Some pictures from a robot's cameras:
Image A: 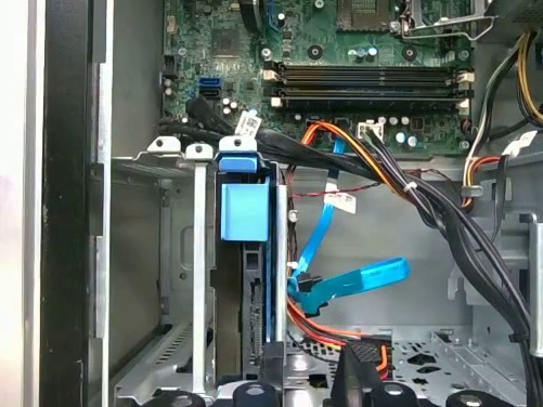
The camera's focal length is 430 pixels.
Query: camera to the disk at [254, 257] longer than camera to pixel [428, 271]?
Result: no
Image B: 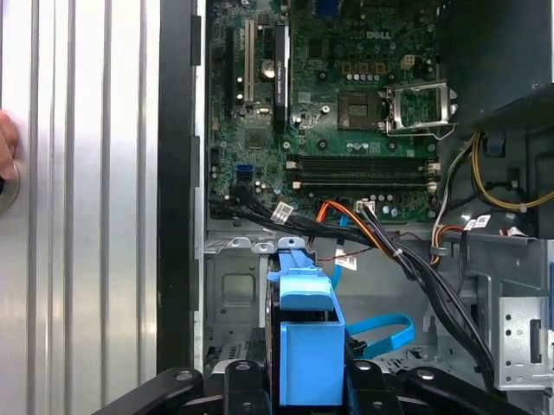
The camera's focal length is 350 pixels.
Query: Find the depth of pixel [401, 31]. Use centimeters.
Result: Close to 37.0 centimetres.
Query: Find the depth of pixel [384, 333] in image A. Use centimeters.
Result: Pixel [384, 333] in image A sits about 34.5 centimetres away.
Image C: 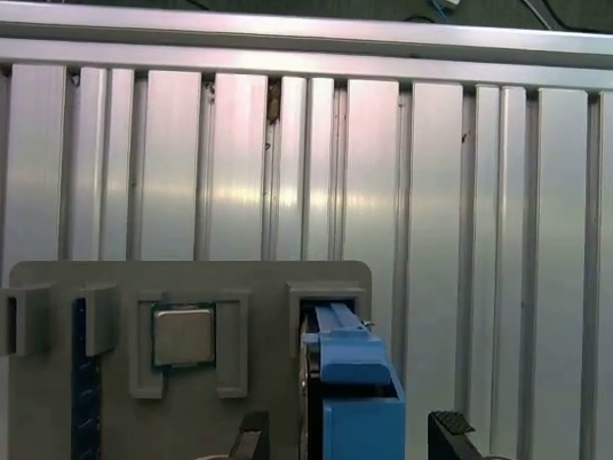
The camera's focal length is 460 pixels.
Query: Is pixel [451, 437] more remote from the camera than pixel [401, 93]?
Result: no
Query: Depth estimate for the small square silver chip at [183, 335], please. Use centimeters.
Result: About 25.1 centimetres from the camera.
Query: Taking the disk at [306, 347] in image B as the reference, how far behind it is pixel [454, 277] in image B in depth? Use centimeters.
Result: 21.5 centimetres behind.
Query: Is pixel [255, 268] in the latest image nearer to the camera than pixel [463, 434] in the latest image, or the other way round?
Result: Pixel [463, 434] in the latest image, I think.
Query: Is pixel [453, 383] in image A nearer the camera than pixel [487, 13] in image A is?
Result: yes
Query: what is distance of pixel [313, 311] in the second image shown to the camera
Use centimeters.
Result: About 11.3 centimetres.
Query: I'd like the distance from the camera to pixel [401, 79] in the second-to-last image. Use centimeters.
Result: About 36.9 centimetres.
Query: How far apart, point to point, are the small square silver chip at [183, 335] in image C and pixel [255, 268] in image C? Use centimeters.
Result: They're about 5.4 centimetres apart.
